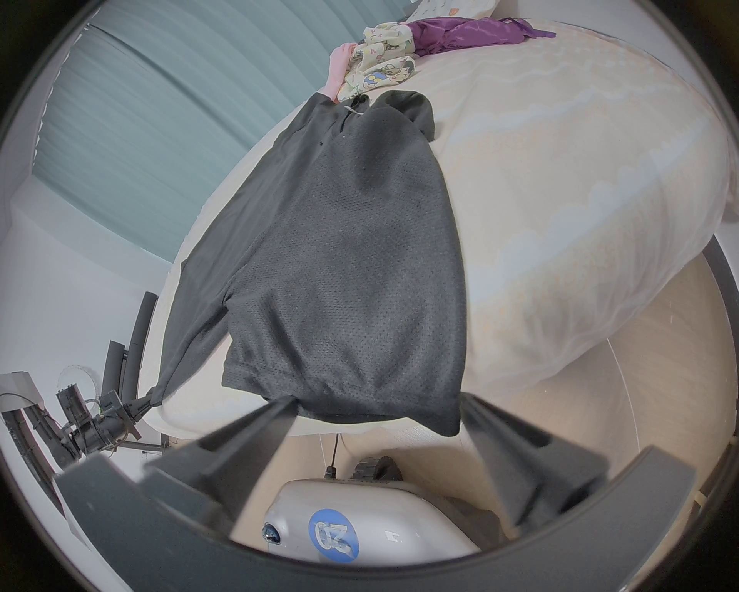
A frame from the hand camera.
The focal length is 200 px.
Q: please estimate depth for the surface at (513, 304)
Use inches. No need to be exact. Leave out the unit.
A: 3
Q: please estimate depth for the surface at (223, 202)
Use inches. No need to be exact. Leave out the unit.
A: 19
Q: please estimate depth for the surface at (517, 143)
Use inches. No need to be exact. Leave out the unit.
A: 3
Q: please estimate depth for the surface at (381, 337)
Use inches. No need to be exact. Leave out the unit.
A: 3
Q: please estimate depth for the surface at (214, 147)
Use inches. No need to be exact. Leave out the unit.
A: 42
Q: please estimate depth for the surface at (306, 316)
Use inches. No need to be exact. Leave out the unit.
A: 4
